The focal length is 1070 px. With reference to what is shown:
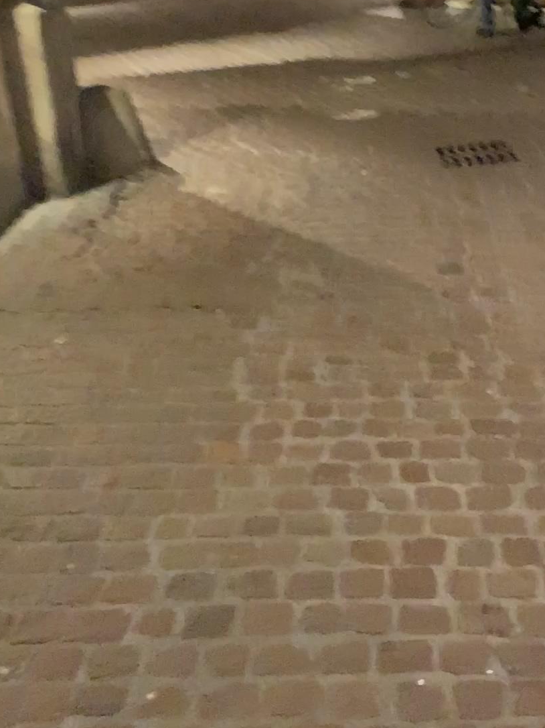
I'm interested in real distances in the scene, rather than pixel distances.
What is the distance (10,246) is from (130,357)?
51.7 inches

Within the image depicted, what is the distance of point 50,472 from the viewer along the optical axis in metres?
2.61

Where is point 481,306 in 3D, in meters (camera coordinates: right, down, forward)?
(0.67, -0.18, 3.35)

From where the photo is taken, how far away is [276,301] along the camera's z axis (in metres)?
3.54

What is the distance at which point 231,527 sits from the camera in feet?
7.69

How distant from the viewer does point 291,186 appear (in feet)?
15.6

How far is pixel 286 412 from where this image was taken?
110 inches

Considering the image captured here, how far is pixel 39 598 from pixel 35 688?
0.26 m

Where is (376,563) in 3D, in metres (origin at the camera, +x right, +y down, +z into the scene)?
(0.21, 0.40, 2.19)

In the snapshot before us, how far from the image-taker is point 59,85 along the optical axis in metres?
4.91

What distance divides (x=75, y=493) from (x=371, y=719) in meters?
0.99

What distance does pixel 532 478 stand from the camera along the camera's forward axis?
243 centimetres

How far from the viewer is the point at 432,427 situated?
2.68 m

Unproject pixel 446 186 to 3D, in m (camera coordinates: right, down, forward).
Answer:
(0.76, -0.78, 4.60)

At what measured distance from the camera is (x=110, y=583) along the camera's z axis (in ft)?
7.21
